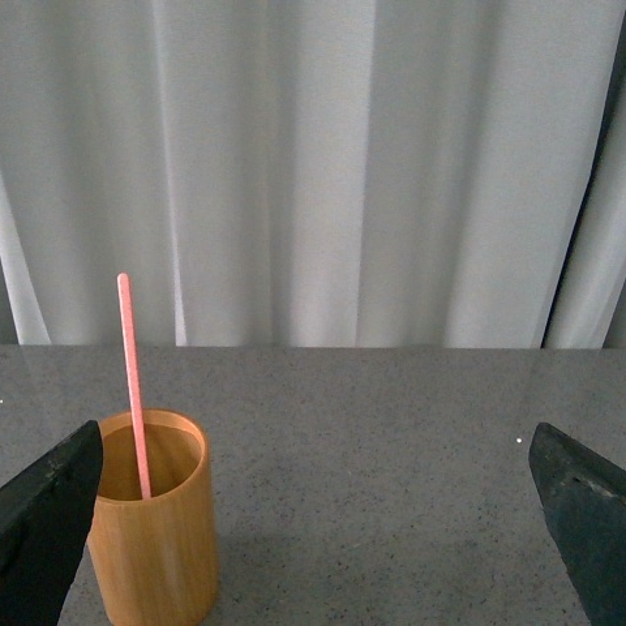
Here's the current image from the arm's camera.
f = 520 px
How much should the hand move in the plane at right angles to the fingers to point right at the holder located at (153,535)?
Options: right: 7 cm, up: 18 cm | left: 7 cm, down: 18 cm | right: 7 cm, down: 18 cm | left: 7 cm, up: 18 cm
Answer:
left: 7 cm, down: 18 cm
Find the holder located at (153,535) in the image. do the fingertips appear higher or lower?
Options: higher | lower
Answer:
higher
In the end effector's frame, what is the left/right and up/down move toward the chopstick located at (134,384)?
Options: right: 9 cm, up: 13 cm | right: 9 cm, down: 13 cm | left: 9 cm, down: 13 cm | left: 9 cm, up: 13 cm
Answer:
left: 9 cm, down: 13 cm
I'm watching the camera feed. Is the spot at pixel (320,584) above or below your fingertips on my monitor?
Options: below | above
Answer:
below
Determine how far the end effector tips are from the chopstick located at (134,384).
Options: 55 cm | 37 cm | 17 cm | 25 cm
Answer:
25 cm
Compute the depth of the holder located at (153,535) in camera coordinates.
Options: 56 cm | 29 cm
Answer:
29 cm
